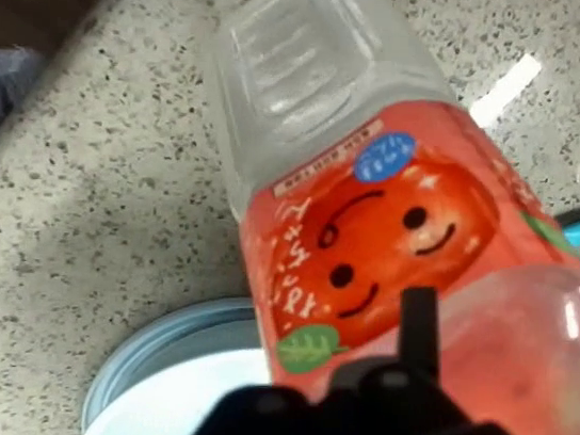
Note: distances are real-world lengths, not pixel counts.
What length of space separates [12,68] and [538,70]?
343mm

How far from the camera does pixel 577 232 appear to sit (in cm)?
44.1

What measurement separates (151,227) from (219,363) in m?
0.092

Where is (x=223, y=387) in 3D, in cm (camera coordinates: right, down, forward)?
(-3.6, 9.5, 44.5)

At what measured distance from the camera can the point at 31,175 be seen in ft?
1.372

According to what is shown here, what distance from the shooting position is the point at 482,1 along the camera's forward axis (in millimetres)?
381

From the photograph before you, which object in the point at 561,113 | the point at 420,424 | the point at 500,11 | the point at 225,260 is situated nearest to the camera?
the point at 420,424

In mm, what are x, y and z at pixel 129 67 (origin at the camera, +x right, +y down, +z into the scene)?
(-73, -70, 393)

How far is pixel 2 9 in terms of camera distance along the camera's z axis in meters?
1.228

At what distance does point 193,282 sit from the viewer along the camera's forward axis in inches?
17.91

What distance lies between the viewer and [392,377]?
4.73 inches

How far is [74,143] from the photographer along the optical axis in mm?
411

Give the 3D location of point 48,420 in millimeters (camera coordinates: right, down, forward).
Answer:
(-141, 122, 498)

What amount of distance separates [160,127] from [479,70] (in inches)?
6.40

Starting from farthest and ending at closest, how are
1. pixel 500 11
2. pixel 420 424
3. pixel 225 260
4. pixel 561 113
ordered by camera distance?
pixel 225 260, pixel 561 113, pixel 500 11, pixel 420 424

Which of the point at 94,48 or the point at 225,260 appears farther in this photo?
the point at 225,260

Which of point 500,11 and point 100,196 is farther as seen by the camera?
point 100,196

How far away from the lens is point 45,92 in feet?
1.317

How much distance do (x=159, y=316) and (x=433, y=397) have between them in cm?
36.4

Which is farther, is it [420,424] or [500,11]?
[500,11]

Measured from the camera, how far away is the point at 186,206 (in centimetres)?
43.1

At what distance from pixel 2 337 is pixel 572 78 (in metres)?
0.341

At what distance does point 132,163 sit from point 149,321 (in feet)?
0.325
